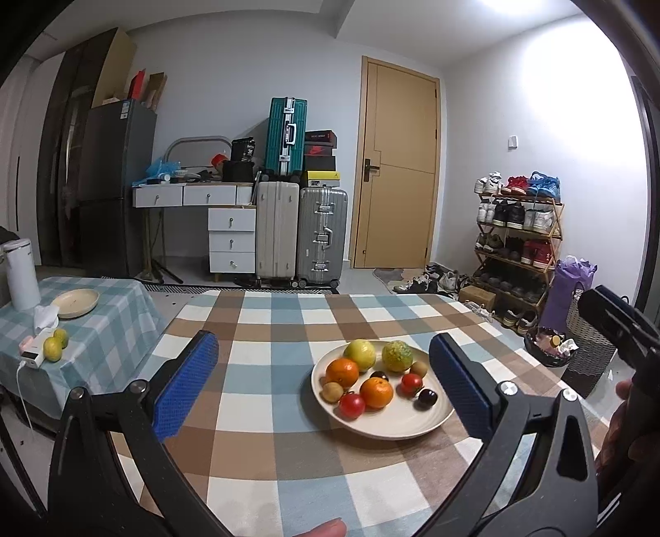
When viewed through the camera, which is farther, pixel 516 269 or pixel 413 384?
pixel 516 269

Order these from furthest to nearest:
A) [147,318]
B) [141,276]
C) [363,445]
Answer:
[141,276] → [147,318] → [363,445]

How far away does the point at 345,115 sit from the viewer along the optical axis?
2206mm

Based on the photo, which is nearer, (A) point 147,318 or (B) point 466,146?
(A) point 147,318

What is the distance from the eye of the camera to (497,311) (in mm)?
1516

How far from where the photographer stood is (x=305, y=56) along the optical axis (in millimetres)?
1954

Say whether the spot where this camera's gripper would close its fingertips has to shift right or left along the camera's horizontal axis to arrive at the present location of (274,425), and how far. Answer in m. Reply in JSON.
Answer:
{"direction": "left", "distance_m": 0.055}

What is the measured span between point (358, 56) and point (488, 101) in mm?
1421

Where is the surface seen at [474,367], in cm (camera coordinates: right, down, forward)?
(5.6, 4.1, 7.6)

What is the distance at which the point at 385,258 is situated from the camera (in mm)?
2707

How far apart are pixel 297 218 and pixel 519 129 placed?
2.04 meters

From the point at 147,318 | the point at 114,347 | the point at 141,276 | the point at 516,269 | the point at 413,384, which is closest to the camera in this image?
the point at 413,384

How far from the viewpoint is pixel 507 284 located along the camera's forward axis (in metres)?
1.45

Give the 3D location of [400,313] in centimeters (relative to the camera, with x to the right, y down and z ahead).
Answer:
(18.1, 12.7, 56.3)

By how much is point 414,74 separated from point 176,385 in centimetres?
324.0

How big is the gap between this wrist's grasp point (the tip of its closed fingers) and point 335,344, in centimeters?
32.1

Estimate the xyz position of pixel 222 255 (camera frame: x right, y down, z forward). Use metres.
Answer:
(-0.748, -0.019, 1.798)

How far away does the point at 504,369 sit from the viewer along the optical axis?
0.33 m

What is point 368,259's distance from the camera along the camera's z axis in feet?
8.73

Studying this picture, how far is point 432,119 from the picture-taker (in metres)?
2.41

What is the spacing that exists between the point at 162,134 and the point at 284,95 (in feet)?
4.04

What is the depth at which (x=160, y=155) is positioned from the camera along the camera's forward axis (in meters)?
1.90

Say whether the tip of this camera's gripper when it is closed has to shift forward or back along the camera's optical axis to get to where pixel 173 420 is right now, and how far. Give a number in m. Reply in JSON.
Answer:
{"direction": "back", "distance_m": 0.069}

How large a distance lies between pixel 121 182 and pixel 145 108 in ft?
2.37

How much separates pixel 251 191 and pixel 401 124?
1756 millimetres

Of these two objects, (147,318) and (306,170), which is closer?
(147,318)

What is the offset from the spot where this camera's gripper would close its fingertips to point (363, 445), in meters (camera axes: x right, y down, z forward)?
(0.044, 0.170, 0.090)
